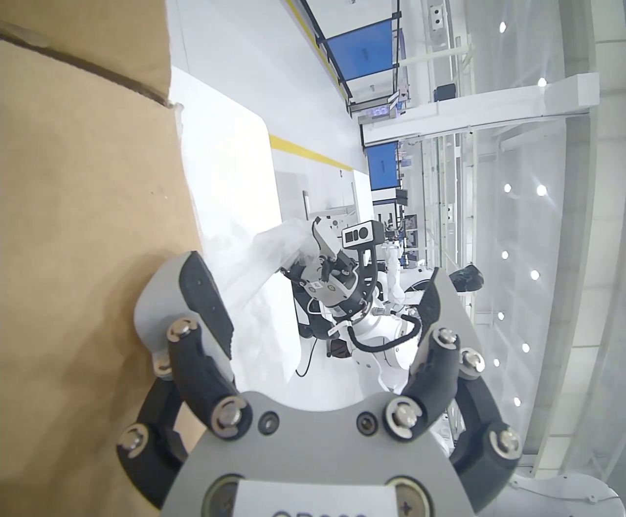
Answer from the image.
quick q: pixel (466, 193) farther from cam than pixel (453, 392)?
Yes.

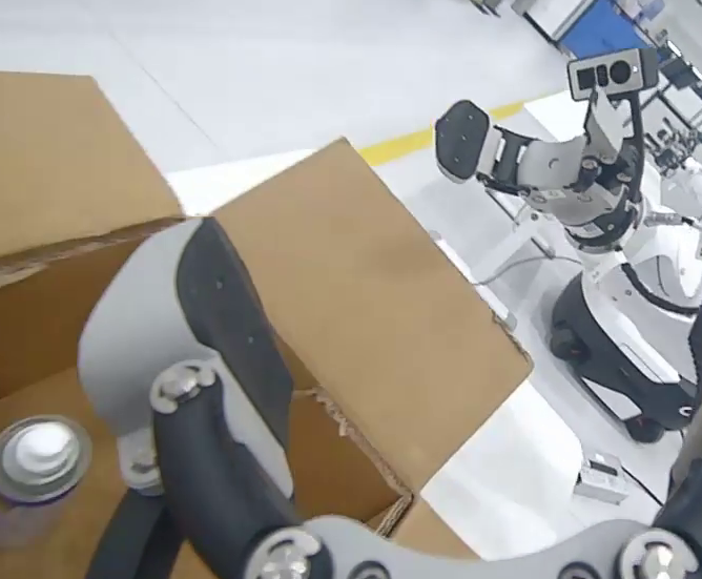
quick q: pixel (327, 39) farther from cam than pixel (456, 122)?
Yes.

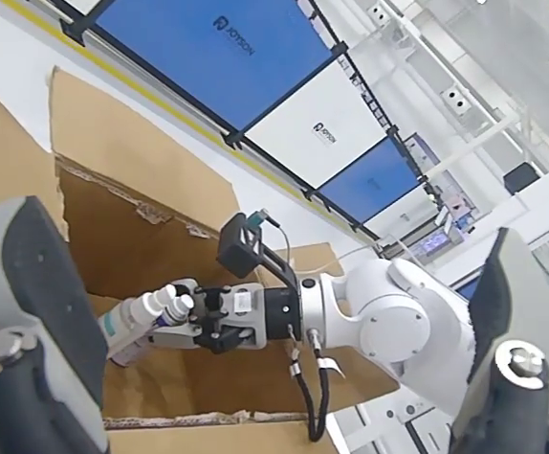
quick q: pixel (463, 111) farther from cam than pixel (228, 430)?
Yes.

